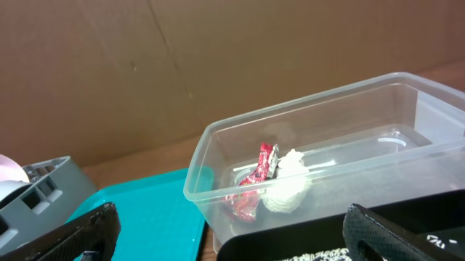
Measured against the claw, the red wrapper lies right.
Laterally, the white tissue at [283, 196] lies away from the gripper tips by 5.4 centimeters right.
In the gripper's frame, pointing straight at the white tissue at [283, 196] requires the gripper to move down.
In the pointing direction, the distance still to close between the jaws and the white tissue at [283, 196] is 12.0 centimeters.
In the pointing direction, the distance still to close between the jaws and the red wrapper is 12.1 centimeters.
